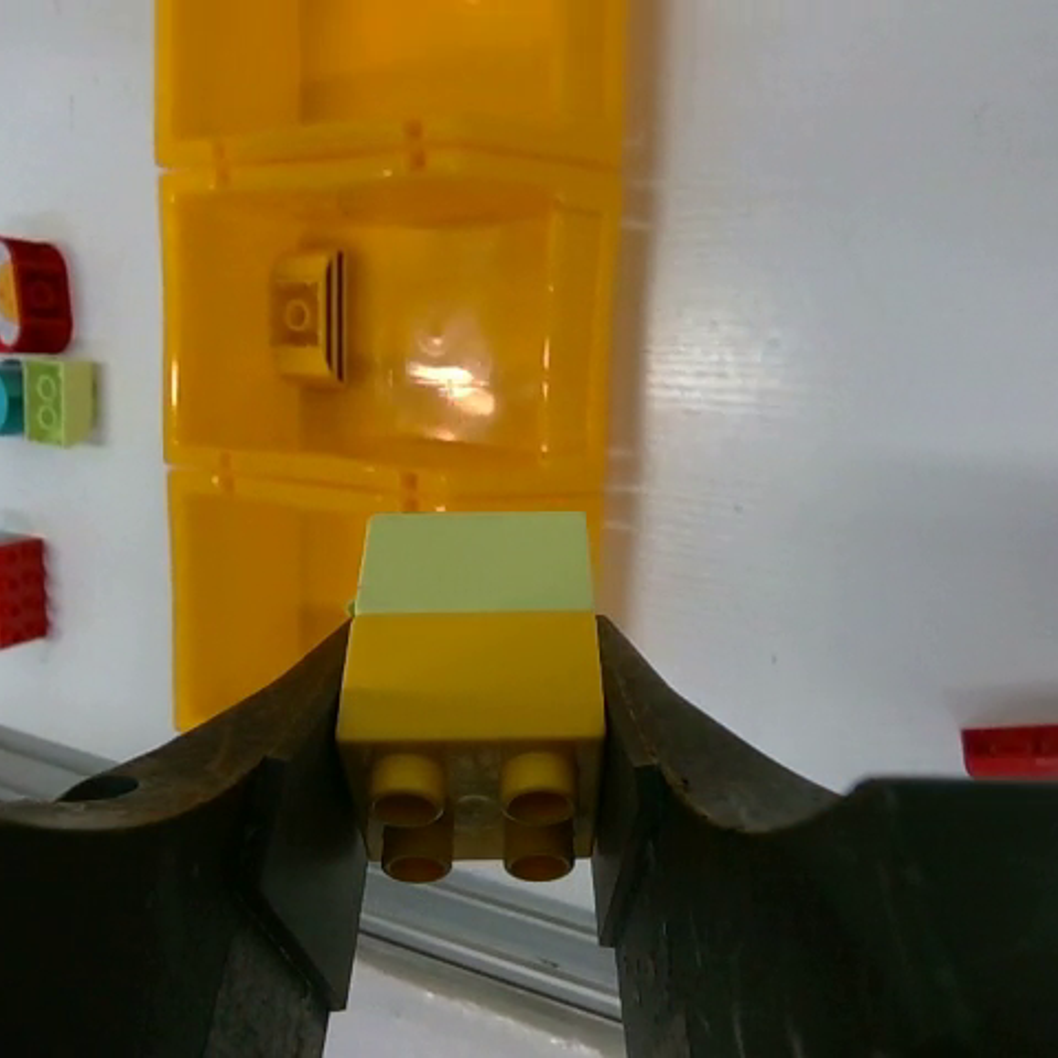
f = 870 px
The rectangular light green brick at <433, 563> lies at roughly 12.1 cm from the camera.
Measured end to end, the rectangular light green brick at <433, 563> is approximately 3.2 cm.
